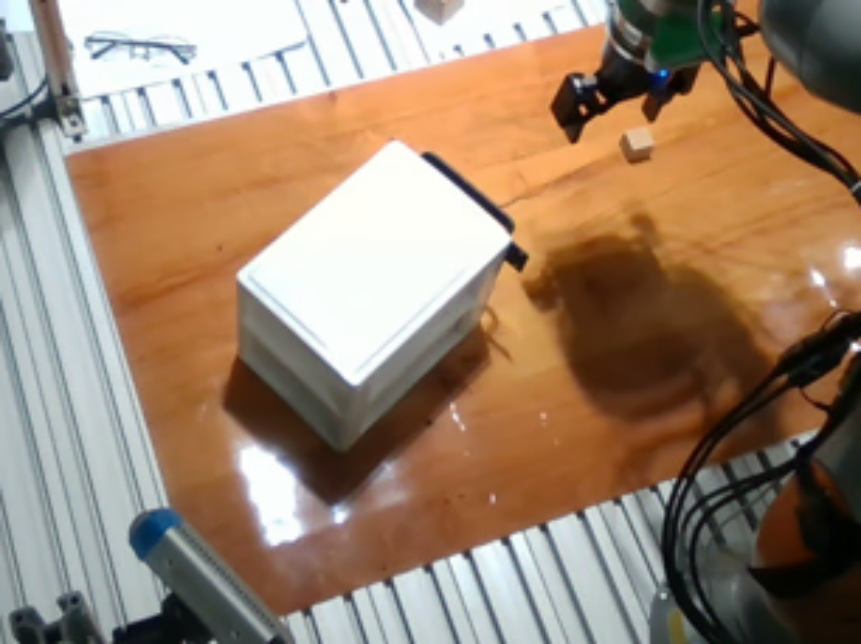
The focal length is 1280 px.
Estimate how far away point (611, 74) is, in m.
1.23
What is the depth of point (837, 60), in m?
0.85
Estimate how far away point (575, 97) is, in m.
1.24
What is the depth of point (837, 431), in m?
0.94
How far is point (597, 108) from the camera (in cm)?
126.9
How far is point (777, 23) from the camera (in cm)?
89.6
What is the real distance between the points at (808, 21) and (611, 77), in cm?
38.2
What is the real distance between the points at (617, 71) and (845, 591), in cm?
52.6
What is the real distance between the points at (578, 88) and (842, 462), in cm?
46.7
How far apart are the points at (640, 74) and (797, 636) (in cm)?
52.5
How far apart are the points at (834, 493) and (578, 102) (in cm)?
48.0
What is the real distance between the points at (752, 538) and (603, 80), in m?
0.47
